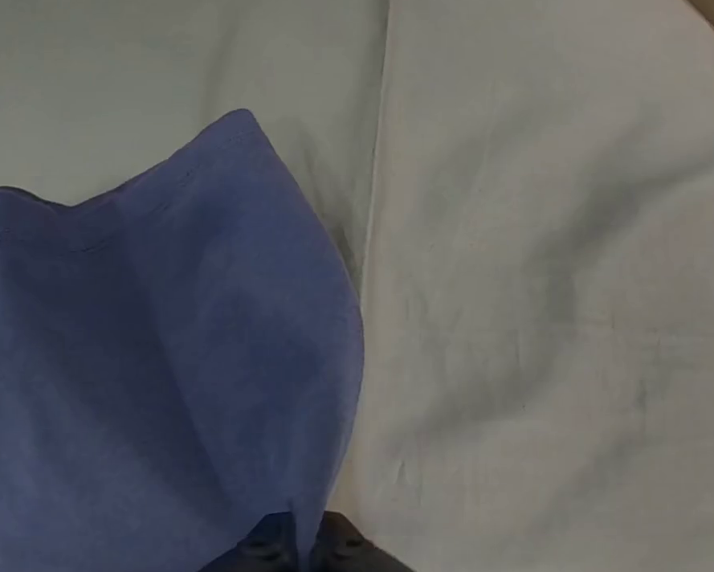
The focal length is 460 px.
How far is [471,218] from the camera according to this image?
161mm

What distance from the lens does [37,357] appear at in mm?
121

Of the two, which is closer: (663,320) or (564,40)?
(663,320)

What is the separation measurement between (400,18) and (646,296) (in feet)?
0.597

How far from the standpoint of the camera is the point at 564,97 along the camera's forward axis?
20.5 centimetres

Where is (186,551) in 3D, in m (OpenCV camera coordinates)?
(-0.046, 0.073, 0.105)

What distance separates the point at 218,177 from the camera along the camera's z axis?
0.501 ft

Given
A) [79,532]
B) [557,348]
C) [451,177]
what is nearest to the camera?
[79,532]

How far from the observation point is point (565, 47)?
230mm

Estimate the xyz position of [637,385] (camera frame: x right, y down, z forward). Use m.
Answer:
(0.099, 0.032, 0.139)

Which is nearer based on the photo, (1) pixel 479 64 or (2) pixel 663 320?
(2) pixel 663 320

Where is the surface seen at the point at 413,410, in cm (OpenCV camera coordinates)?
(1.7, 3.6, 12.8)

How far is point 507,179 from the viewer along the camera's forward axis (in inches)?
6.79

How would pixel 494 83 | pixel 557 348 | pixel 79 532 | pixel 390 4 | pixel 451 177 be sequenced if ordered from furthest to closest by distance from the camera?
1. pixel 390 4
2. pixel 494 83
3. pixel 451 177
4. pixel 557 348
5. pixel 79 532

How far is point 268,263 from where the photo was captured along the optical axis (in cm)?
14.2

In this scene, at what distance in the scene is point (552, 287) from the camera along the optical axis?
152 millimetres

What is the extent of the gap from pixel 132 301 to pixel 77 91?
0.407ft

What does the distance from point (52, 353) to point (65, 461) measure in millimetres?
36

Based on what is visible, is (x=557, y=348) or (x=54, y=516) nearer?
(x=54, y=516)

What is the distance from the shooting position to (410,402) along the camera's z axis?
129 mm

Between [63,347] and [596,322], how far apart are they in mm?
182

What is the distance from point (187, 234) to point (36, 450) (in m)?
0.088
